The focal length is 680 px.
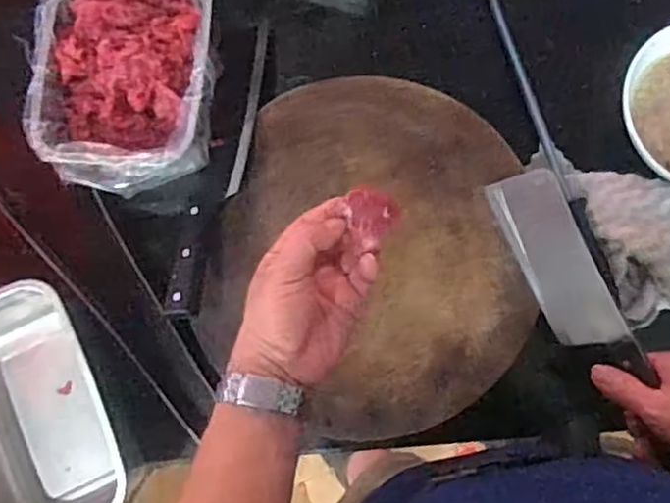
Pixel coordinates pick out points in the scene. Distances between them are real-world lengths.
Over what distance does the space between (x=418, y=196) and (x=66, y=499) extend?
432 mm

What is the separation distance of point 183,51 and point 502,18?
316 mm

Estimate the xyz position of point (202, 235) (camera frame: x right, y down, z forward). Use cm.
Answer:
(-11.6, -1.6, 64.1)

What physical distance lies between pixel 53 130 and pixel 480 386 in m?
0.45

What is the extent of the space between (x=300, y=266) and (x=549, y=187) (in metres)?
0.24

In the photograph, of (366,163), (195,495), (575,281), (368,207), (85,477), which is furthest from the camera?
(85,477)

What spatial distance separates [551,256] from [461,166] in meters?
0.12

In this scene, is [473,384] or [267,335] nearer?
[267,335]

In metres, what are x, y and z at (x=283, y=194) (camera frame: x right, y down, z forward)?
(-0.044, -0.054, 0.641)

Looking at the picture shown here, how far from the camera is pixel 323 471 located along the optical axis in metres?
1.24

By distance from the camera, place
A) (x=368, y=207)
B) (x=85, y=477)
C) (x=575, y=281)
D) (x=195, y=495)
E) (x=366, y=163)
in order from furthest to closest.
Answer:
(x=85, y=477) → (x=366, y=163) → (x=575, y=281) → (x=368, y=207) → (x=195, y=495)

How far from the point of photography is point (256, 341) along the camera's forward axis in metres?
0.47

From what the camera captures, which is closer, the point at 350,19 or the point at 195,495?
the point at 195,495

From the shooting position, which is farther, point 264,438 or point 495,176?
point 495,176

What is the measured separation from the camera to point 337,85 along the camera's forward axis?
64.0cm

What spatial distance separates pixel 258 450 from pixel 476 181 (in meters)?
0.32

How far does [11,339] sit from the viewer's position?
0.72 metres

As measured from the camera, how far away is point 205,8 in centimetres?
63.2

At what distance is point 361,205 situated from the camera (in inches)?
19.20

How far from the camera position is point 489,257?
623 mm

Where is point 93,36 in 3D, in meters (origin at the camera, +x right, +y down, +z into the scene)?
(-0.217, -0.199, 0.647)

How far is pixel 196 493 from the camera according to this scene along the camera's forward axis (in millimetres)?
432

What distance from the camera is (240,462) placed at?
442 mm
